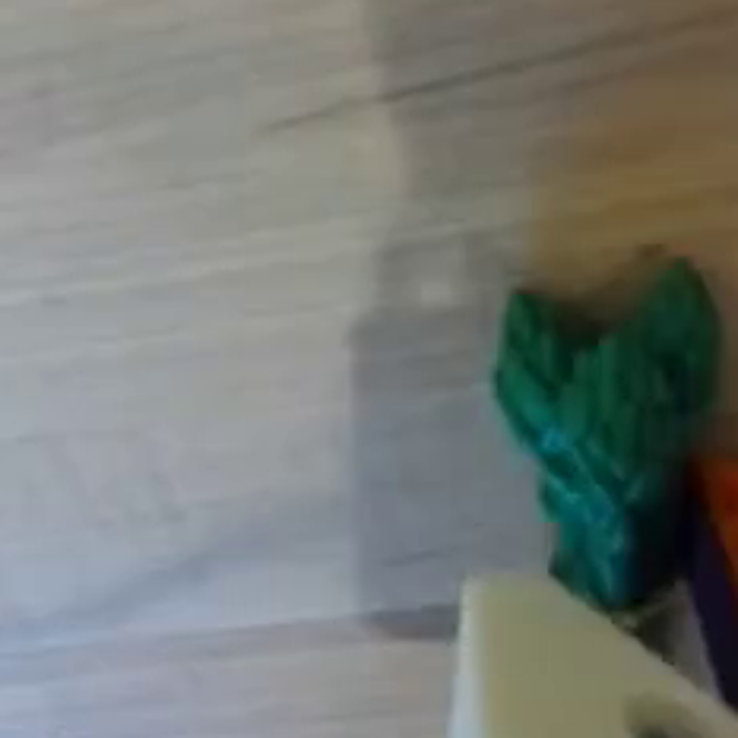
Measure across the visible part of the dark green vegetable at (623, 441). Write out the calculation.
Actual span ~ 4.5 cm
Endpoints: (602, 331), (654, 595)
Span in the image = sqrt((654 - 602)**2 + (595 - 331)**2) = 269 px
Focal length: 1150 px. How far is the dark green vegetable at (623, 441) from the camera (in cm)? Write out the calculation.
Depth = focal length * actual span / span in the image = 1150 * 4.5 / 269 = 19.2 cm
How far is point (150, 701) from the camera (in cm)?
22.5
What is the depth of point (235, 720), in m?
0.227
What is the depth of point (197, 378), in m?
0.187
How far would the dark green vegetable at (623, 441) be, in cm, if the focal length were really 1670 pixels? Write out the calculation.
Depth = focal length * actual span / span in the image = 1670 * 4.5 / 269 = 27.9 cm
